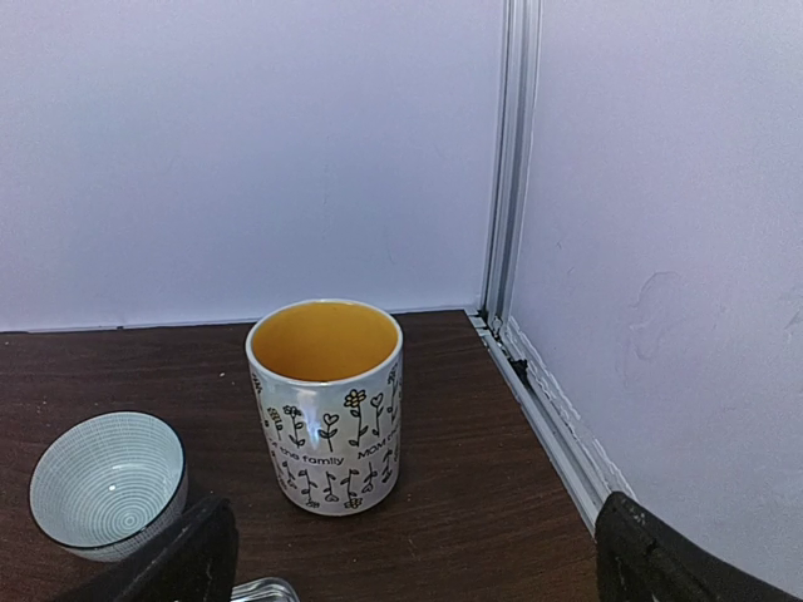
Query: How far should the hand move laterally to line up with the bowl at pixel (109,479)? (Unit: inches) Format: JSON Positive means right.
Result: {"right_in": -8.2}
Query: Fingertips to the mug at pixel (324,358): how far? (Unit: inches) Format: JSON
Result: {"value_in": 7.5}
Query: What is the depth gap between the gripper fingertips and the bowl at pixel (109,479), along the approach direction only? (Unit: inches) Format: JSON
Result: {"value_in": 3.7}
